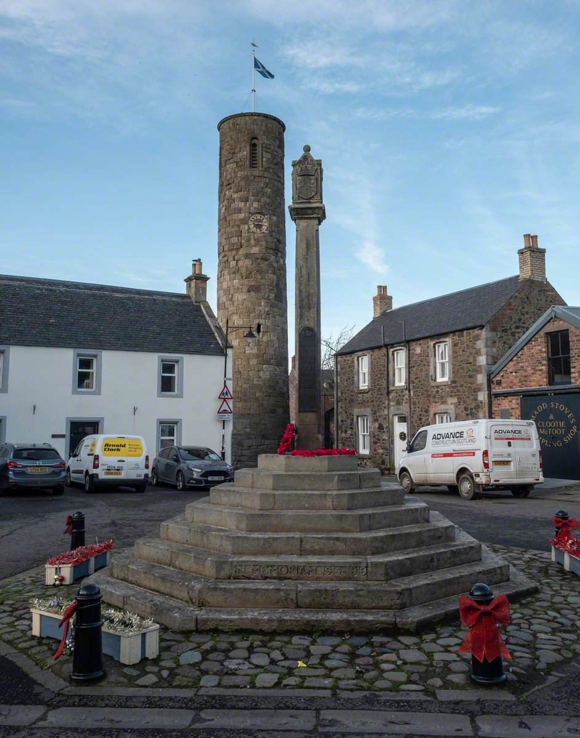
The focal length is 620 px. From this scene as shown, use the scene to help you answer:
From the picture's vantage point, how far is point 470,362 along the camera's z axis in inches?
981

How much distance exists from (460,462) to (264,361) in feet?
41.8

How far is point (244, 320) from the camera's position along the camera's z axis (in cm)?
2792

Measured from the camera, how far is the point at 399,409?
1140 inches

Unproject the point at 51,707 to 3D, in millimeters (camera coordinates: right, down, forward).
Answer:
(-1617, 2295, 4234)

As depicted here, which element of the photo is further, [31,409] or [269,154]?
[269,154]

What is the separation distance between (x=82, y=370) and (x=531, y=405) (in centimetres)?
1709

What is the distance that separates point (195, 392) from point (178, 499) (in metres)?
10.1

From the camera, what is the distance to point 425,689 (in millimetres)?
4441

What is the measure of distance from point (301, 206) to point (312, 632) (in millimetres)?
6334

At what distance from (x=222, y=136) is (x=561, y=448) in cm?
2004

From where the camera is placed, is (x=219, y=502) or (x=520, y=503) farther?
(x=520, y=503)

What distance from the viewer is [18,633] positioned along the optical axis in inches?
227

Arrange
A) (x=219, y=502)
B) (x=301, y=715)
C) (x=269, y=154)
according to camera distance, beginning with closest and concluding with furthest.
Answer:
(x=301, y=715) → (x=219, y=502) → (x=269, y=154)

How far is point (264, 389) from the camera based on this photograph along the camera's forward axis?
28172mm

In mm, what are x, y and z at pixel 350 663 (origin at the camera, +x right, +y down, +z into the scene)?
(474, 2317, 4918)

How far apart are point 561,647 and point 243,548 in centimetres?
312

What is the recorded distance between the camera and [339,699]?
430 centimetres

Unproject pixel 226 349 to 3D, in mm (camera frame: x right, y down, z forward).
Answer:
(-2730, -861, 26922)

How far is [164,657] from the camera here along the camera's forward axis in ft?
16.7

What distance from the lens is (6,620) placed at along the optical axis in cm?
613

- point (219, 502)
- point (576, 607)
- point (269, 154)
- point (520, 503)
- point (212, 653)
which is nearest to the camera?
point (212, 653)

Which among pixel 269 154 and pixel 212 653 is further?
pixel 269 154
